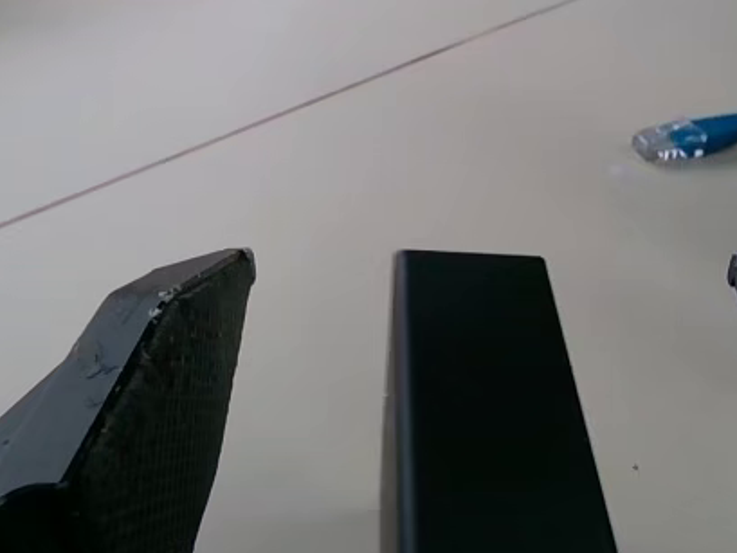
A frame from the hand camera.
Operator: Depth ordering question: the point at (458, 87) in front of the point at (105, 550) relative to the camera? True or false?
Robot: False
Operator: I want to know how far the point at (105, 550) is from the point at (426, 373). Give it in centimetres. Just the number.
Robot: 4.9
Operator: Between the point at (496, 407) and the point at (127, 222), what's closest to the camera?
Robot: point at (496, 407)
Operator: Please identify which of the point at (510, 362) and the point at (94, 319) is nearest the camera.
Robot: point at (94, 319)
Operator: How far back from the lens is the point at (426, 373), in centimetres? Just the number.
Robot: 10.1
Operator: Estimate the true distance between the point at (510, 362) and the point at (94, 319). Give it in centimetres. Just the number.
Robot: 5.6
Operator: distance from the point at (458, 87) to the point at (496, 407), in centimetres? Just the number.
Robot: 22.4
